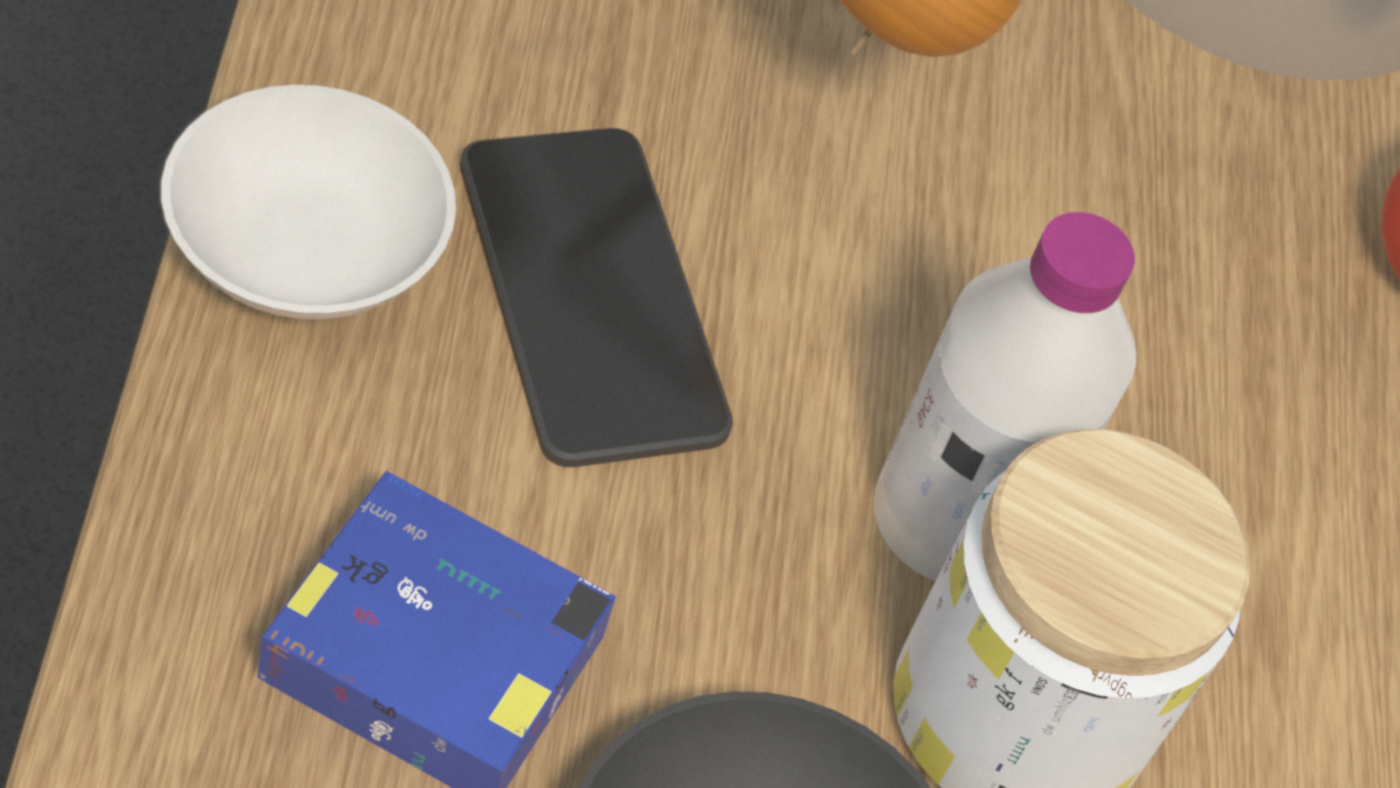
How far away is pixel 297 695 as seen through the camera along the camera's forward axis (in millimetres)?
840

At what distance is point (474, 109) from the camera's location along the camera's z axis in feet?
3.283

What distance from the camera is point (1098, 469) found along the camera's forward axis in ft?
2.663

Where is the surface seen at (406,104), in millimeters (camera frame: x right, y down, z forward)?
(-111, -110, 996)

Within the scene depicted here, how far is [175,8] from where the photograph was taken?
5.952 feet

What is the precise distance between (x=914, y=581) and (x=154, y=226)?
3.004 ft

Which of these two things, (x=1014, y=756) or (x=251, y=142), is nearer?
(x=1014, y=756)

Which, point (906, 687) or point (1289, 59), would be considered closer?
point (906, 687)

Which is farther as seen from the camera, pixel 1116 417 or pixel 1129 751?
pixel 1116 417

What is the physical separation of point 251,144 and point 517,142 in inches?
3.93

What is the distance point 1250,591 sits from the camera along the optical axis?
939 millimetres

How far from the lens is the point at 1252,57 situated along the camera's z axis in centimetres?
108.8

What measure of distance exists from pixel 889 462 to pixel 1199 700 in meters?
0.135

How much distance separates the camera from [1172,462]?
0.819m

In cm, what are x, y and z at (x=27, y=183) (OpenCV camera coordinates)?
(-43.7, -13.7, 170.5)

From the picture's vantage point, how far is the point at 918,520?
898mm

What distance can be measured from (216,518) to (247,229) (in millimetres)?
120

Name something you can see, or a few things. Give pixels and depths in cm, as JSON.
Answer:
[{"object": "bowl", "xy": [308, 201], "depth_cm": 95.5}, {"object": "bottle", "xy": [1009, 381], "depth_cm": 82.9}]
